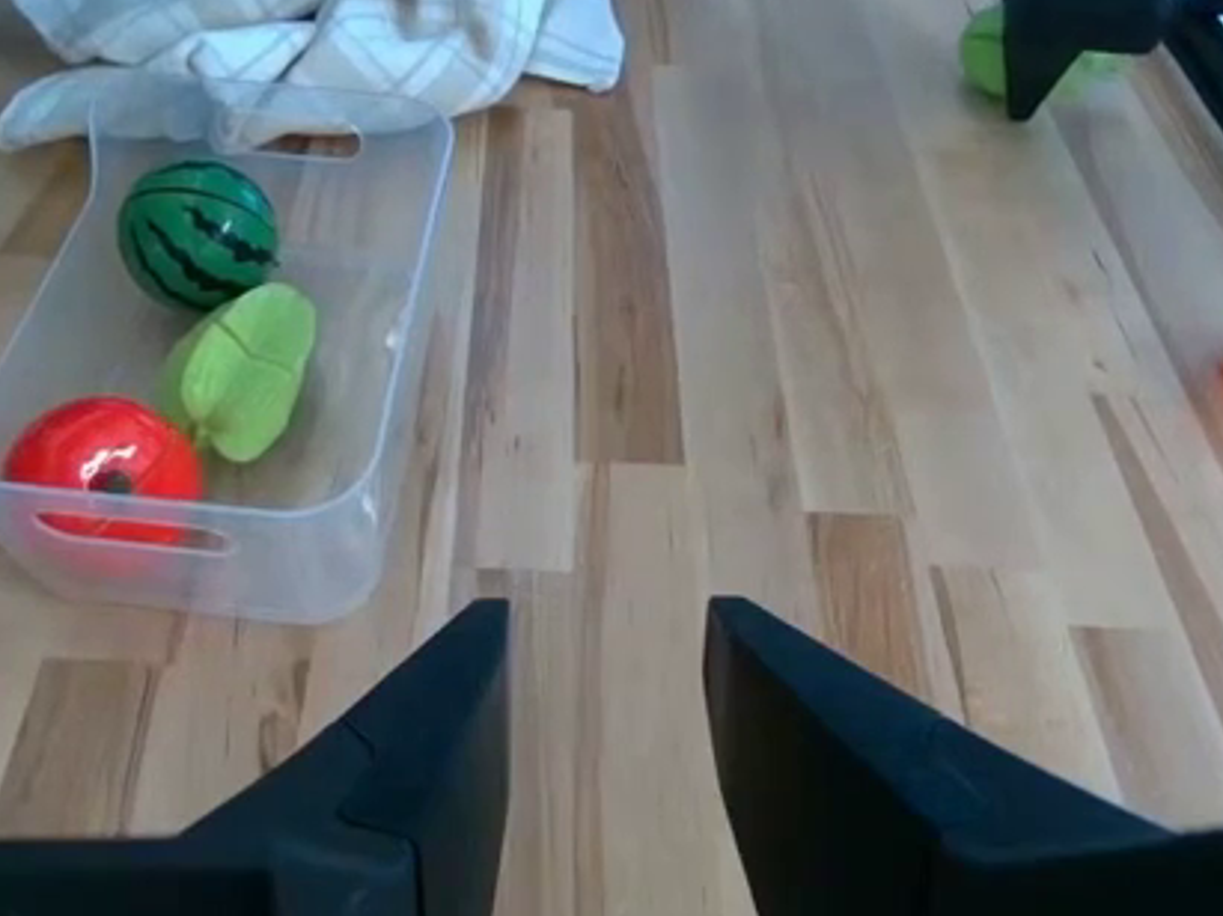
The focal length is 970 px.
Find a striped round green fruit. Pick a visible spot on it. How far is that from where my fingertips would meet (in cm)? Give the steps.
Where the fingertips would meet: pixel (622, 641), depth ≈ 10.9 cm
Striped round green fruit: pixel (197, 233), depth ≈ 36.1 cm
Forward = object depth - fingertip depth = 36.1 - 10.9 = 25.2 cm
Right of the fingertips ≈ -13.4 cm
Down from the fingertips ≈ -11.0 cm
Total distance = √(forward² + right² + down²) = √(25.2² + (-13.4)² + (-11.0)²) = 30.6 cm
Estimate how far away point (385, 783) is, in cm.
6.4
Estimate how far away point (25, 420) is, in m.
0.371
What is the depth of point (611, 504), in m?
0.364
